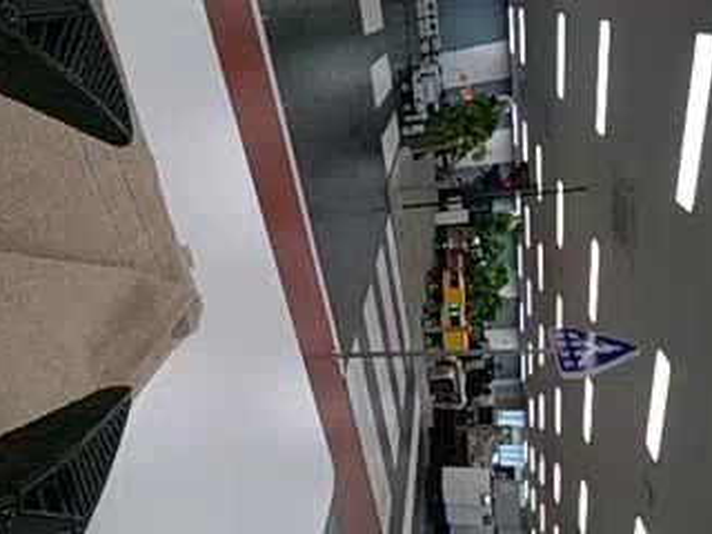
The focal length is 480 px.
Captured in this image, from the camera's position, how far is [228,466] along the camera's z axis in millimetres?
490

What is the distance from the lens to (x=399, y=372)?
6635mm

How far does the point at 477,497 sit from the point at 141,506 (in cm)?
885.2

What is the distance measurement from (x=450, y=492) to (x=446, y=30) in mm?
11161

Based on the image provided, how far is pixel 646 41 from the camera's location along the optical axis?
449.8cm

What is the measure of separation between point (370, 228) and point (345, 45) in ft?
6.446

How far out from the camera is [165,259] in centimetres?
39.4

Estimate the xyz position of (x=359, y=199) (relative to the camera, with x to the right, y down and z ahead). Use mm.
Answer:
(26, -711, 5071)

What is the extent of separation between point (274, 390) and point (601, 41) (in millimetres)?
6315

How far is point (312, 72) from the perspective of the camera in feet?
12.431

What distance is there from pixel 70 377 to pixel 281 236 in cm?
256.3

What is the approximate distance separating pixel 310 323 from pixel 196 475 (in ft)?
9.146

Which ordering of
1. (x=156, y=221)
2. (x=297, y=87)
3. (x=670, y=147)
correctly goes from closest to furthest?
(x=156, y=221) < (x=297, y=87) < (x=670, y=147)

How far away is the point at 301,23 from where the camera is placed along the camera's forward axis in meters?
3.593

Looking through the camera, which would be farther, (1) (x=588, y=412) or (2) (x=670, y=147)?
(1) (x=588, y=412)

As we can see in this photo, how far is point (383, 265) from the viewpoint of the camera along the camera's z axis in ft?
19.851

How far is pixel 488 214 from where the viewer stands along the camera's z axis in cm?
1324.8

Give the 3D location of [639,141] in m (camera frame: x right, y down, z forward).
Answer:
(2.749, -1.225, 4.848)

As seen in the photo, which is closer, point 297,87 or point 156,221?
point 156,221

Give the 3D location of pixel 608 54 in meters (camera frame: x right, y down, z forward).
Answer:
(2.812, -2.379, 5.540)

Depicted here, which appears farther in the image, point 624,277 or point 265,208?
point 624,277

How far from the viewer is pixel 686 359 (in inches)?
163.17

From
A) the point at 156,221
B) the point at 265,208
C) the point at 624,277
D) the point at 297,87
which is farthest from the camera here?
the point at 624,277
